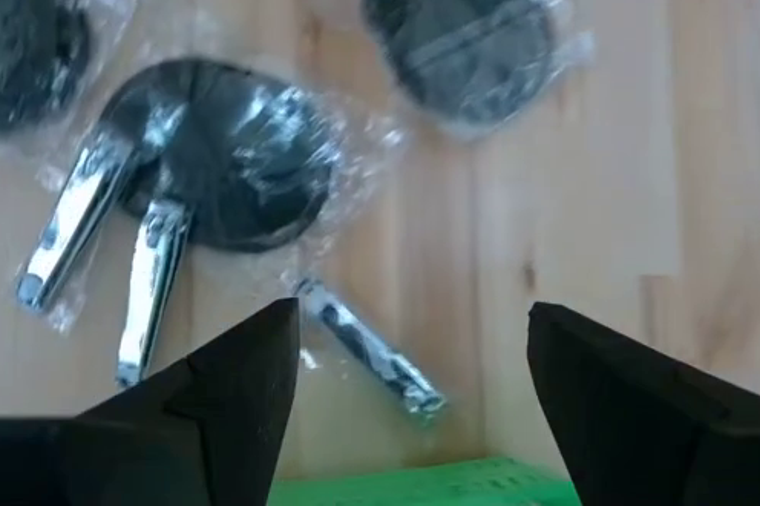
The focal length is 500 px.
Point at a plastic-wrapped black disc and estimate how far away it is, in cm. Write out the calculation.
Location: (460, 22)
Opposite edges: (379, 39), (555, 39)
Span in pixels = 555 - 379 = 176 px
Real span ≈ 7.9 cm
Distance from the camera = focal length · real span / span in pixels = 500 · 7.9 / 176 = 22.4 cm
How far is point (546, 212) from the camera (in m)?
0.22
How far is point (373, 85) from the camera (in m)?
0.22
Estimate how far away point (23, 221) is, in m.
0.20
